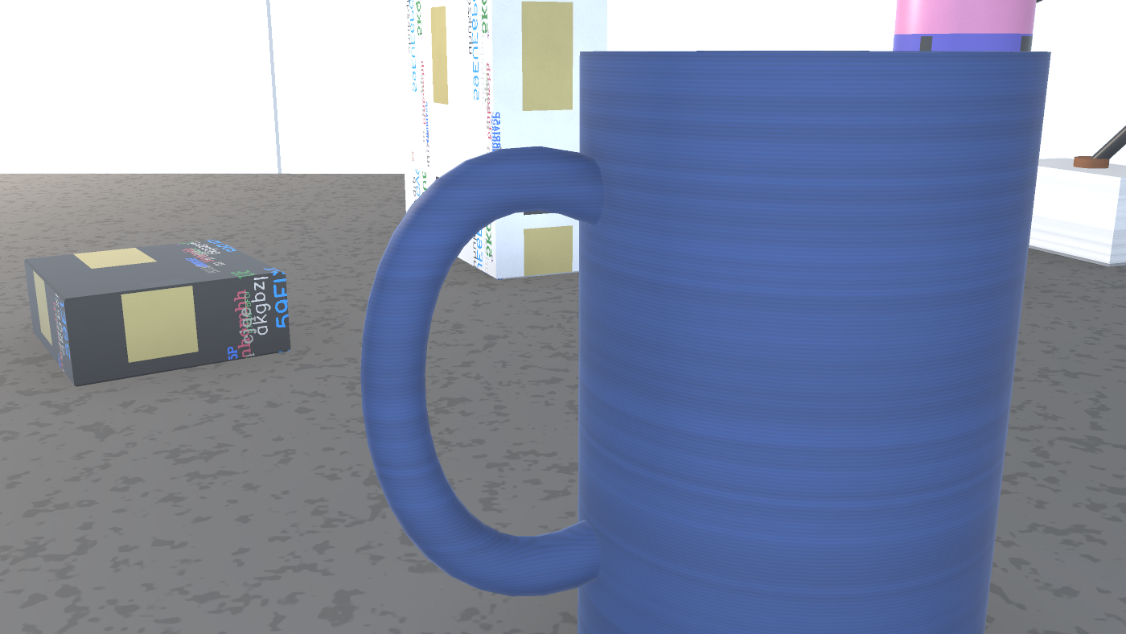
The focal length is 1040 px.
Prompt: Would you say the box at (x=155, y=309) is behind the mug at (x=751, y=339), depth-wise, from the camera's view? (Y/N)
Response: Y

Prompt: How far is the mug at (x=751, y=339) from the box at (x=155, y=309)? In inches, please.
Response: 10.5

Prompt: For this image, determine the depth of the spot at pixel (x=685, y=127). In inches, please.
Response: 5.5

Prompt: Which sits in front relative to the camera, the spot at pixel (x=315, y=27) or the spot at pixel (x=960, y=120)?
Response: spot at pixel (x=960, y=120)

